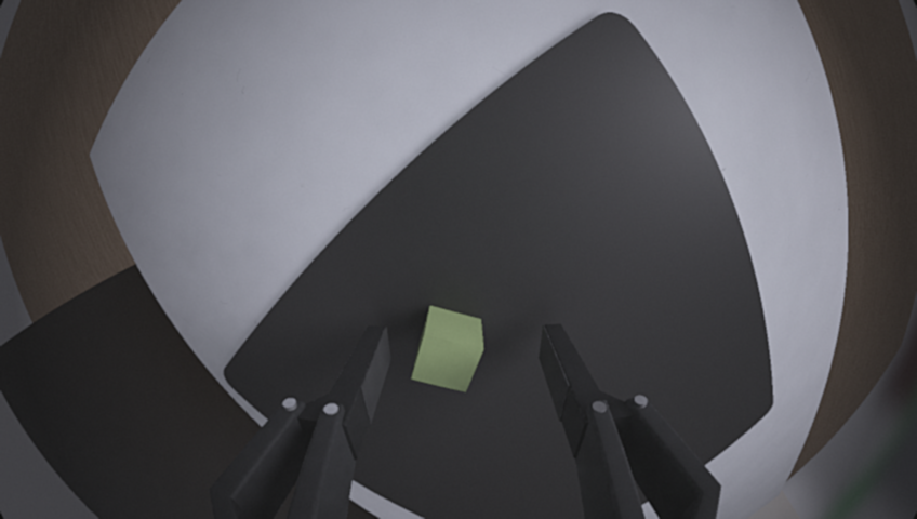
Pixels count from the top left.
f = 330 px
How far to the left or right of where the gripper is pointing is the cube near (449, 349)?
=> left: 6 millimeters
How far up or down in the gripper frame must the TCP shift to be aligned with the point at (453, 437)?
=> down: 81 millimeters
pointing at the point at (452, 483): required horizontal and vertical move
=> left: 7 millimeters, then down: 139 millimeters
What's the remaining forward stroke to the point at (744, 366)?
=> about 11 millimeters
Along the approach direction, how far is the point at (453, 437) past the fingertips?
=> about 12 millimeters
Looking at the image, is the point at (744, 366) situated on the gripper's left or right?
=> right
